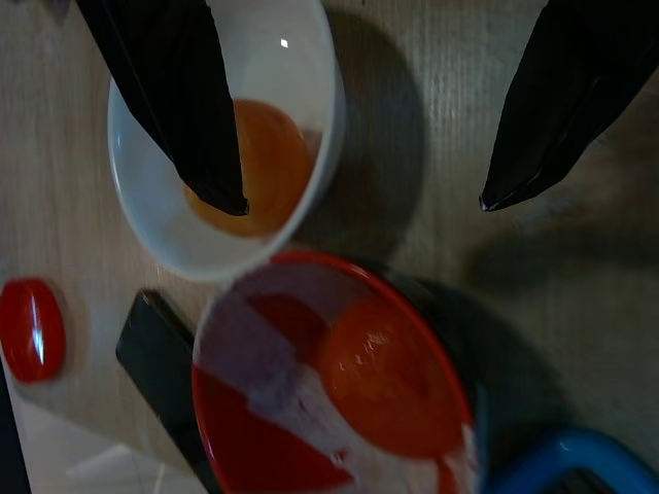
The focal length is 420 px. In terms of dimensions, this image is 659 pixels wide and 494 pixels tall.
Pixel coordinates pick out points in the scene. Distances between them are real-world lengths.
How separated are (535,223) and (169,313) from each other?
240 millimetres

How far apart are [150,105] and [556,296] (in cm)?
14.7

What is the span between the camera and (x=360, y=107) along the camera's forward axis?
0.19 metres

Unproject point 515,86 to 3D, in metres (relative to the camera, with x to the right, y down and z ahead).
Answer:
(0.040, -0.034, 0.090)

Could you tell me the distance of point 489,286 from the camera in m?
0.17

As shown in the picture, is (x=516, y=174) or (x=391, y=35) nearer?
(x=516, y=174)

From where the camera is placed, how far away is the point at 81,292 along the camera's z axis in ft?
1.25

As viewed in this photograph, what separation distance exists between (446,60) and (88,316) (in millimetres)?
370

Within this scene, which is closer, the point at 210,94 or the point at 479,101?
the point at 210,94

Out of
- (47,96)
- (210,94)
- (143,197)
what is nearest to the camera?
(210,94)

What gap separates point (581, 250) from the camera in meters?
0.15

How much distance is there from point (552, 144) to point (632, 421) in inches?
4.75

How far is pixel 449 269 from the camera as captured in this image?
0.17 metres

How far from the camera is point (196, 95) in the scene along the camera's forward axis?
7.7 cm

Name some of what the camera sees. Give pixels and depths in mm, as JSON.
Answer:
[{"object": "white bowl", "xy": [266, 67], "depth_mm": 204}]

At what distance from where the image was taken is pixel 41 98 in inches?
15.03

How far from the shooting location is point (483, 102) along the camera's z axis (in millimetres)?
161

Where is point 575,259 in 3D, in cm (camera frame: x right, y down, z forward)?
(8.7, 0.6, 14.7)
